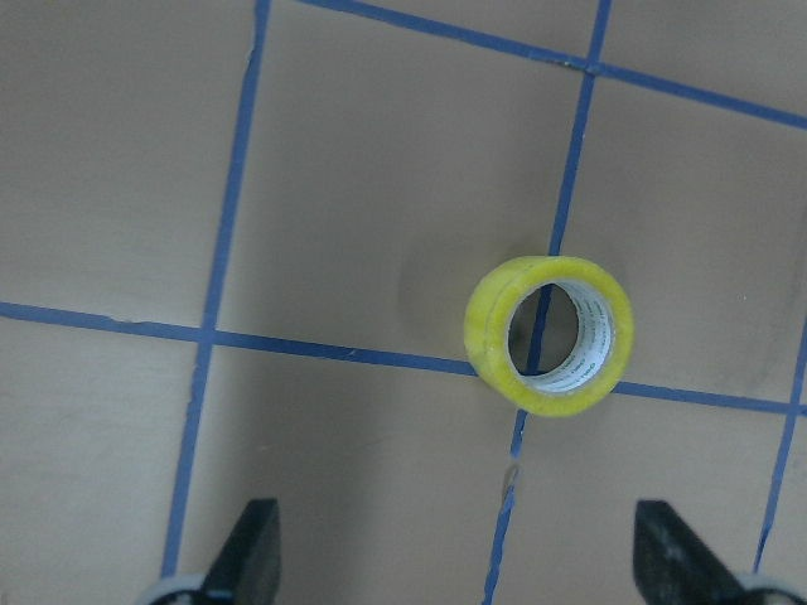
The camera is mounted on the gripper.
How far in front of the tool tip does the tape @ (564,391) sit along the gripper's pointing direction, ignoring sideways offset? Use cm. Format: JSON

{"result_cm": 25.1}

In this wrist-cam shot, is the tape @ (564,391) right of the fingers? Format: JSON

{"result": true}

